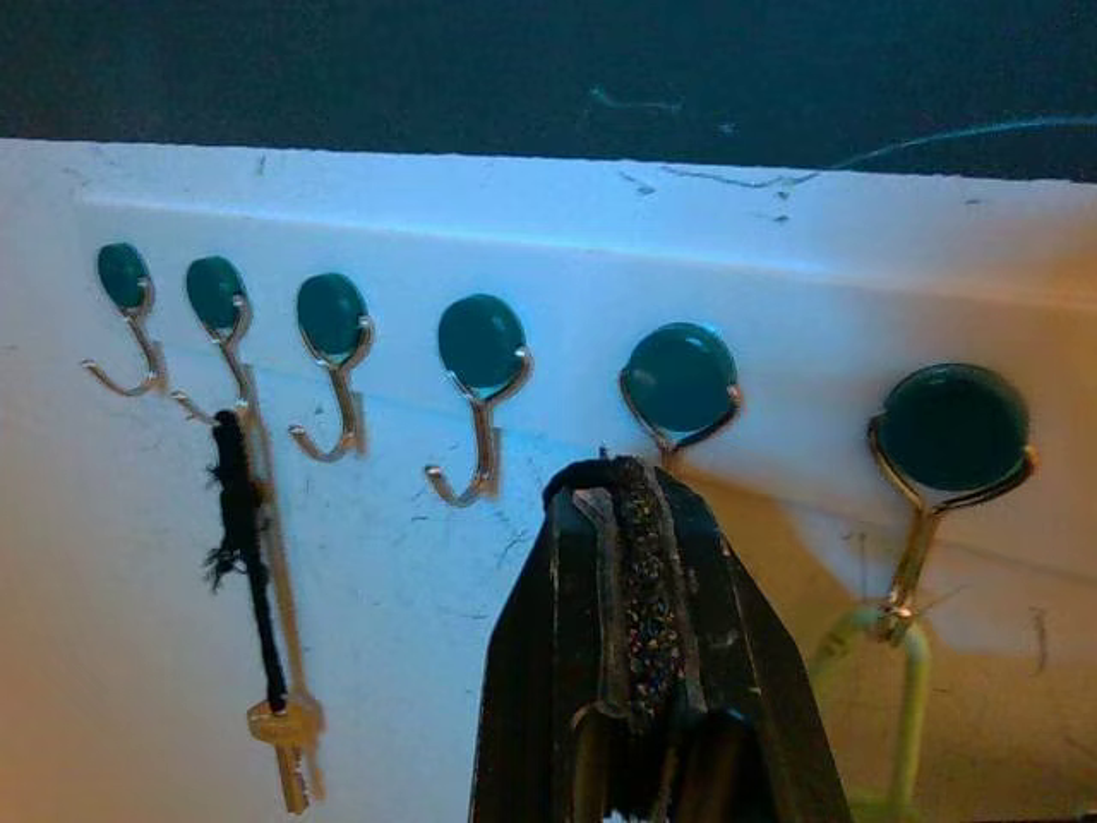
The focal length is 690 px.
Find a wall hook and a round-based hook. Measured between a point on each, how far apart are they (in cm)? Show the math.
Wall hook: pixel (482, 338), depth ≈ 14.3 cm
Round-based hook: pixel (679, 376), depth ≈ 12.2 cm
Difference across the image ≈ 3.8 cm
Depth difference = 14.3 - 12.2 = 2.1 cm
Distance = √(difference across the image² + depth difference²) = √(3.8² + 2.1²) = 4.3 cm
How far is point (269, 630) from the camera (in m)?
0.21
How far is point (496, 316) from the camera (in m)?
0.14
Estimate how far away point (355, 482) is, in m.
0.18
